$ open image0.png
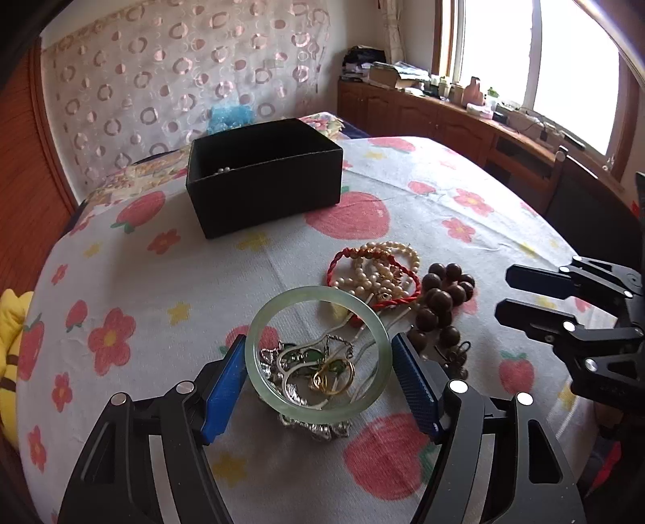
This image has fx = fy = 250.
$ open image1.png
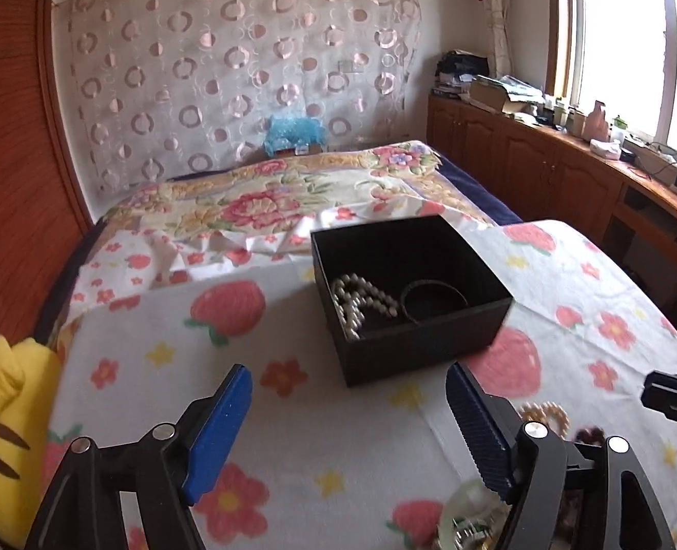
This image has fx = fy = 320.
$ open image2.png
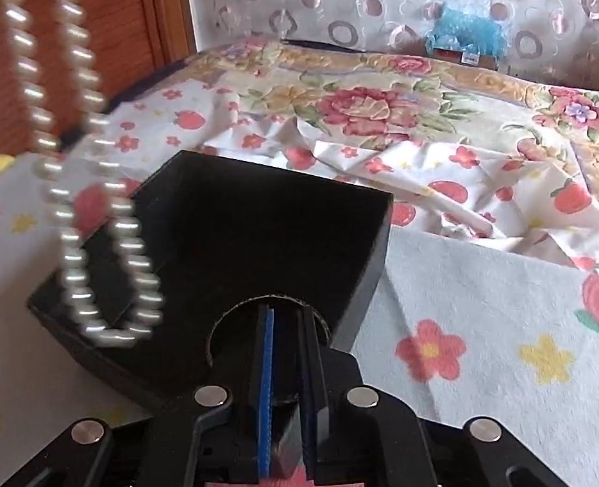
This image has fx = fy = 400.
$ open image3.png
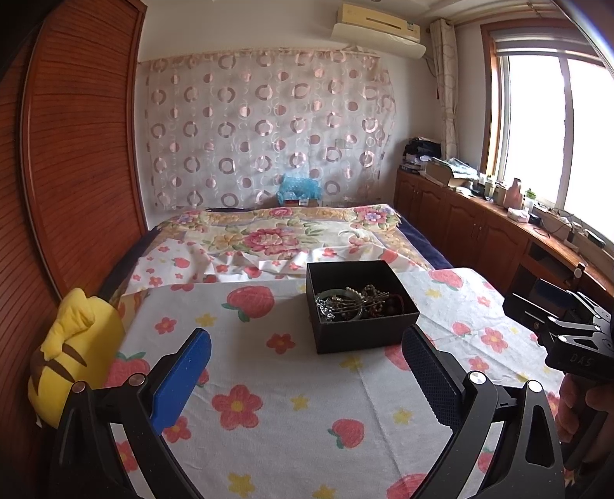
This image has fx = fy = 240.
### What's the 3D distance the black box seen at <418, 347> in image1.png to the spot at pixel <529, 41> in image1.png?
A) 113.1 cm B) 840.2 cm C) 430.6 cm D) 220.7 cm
D

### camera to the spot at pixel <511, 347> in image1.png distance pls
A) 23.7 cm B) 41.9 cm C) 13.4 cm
A

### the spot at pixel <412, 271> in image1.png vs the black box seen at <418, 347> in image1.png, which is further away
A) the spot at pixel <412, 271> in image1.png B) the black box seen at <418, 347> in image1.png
A

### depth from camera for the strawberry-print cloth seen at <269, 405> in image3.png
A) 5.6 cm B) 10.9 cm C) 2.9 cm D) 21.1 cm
D

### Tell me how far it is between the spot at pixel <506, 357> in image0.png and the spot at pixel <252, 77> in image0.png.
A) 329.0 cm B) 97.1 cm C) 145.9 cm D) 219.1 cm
D

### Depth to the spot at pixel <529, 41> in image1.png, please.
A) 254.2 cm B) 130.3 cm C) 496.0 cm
B

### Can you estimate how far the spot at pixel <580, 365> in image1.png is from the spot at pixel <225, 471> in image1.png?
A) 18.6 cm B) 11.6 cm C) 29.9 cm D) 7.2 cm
C

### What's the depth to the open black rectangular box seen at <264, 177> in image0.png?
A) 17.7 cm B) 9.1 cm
A

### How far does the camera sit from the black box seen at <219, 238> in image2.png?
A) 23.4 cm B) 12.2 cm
A

